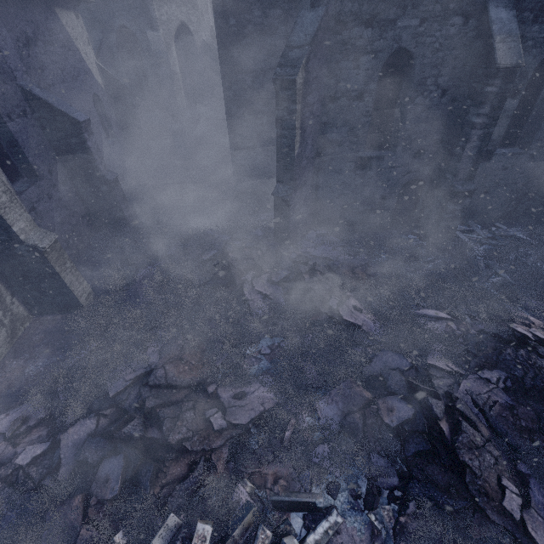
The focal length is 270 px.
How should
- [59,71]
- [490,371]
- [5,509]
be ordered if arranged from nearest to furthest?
[5,509]
[490,371]
[59,71]

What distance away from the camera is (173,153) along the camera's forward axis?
15938 millimetres

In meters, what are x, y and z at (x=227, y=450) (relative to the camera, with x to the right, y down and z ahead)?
(-0.76, 3.03, 4.62)

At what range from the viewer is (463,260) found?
27.7 feet

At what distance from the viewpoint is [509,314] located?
21.4ft

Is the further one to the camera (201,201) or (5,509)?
(201,201)

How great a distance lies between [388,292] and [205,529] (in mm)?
6178

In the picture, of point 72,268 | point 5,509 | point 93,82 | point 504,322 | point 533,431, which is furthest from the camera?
point 93,82

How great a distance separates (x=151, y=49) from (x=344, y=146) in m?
11.3

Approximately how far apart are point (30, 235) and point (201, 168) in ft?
33.5

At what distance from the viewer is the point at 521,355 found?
17.5ft

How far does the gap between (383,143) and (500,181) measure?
4551 millimetres

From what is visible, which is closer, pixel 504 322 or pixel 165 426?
pixel 165 426

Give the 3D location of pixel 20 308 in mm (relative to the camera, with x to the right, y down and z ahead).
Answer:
(-6648, 979, 7199)

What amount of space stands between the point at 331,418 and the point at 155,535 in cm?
321

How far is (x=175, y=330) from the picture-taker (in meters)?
6.75

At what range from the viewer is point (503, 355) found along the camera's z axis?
5402 mm

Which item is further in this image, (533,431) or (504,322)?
(504,322)

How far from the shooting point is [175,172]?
1529 centimetres

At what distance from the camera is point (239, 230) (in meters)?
9.86

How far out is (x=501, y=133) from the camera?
8438mm

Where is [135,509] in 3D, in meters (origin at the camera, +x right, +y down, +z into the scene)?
(-2.10, 3.66, 4.19)

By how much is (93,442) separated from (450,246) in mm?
10452
